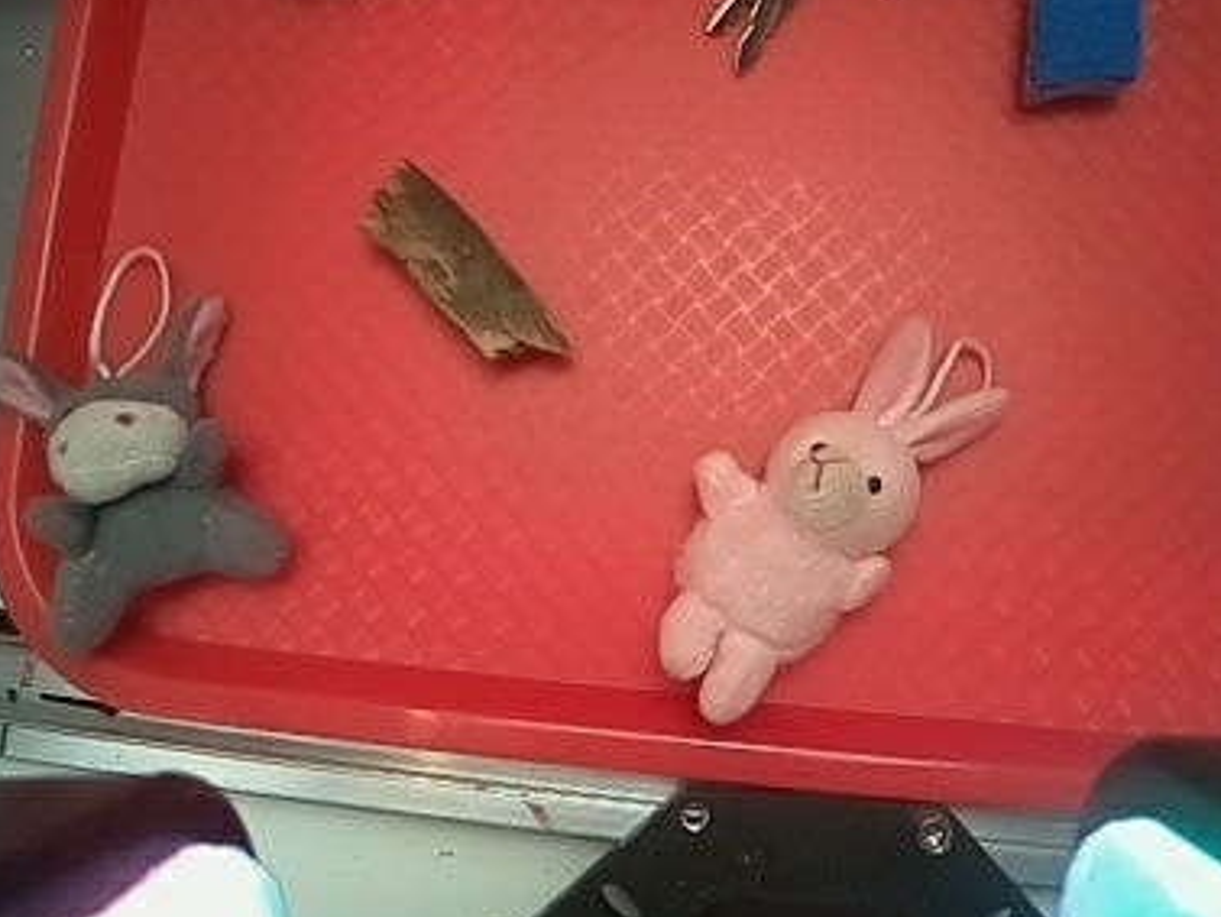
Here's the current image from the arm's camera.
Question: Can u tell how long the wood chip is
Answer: Looks like 2.4 in.

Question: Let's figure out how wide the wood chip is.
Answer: Just about 0.8 in.

